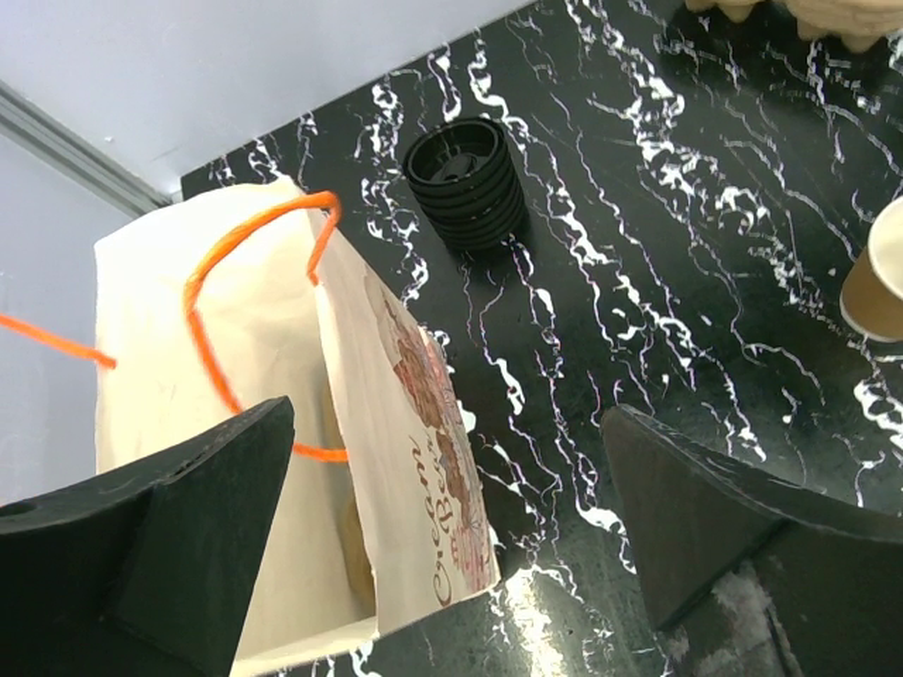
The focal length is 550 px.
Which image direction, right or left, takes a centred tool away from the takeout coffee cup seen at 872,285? Left
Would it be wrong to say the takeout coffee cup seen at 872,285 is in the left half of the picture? Yes
